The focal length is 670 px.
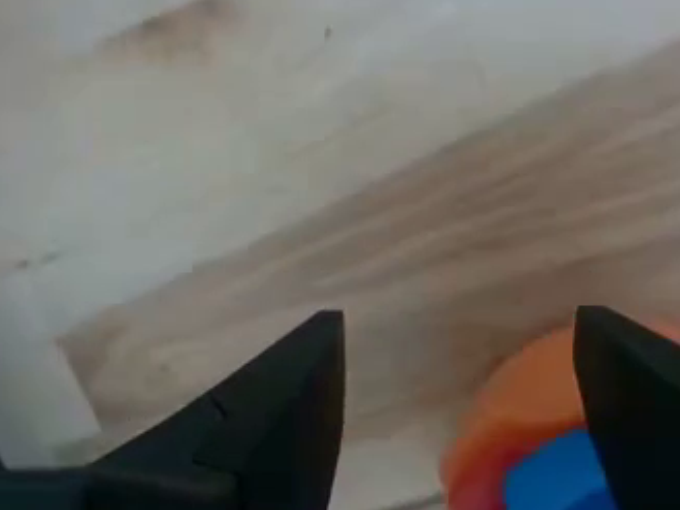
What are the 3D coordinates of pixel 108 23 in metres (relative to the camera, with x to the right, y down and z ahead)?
(-0.050, -0.050, 0.146)

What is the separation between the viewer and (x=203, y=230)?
0.157 meters

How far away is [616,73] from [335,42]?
60mm

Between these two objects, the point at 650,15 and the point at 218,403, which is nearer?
the point at 218,403

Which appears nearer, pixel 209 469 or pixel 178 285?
pixel 209 469

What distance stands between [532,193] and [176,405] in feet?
0.331

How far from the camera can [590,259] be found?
0.149 metres

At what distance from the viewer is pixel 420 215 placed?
151 mm

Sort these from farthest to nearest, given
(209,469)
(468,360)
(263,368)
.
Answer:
(468,360)
(263,368)
(209,469)

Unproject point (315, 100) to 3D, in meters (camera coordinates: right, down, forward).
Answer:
(-0.005, -0.034, 0.146)

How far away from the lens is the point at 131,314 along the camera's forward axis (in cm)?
16.6

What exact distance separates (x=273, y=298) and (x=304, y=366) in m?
0.079

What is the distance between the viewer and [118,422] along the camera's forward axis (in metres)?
0.175

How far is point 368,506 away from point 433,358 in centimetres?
4.5

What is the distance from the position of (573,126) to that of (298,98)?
0.198 feet

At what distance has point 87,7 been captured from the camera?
0.145 metres

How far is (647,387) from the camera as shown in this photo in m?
0.078

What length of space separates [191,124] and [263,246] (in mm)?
32

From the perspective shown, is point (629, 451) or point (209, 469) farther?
point (629, 451)

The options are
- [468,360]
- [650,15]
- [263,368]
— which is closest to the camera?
[263,368]

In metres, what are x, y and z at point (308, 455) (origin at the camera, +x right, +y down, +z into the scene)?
(-0.003, 0.024, 0.081)

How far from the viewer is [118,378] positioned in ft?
0.562

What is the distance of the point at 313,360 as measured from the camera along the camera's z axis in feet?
0.279
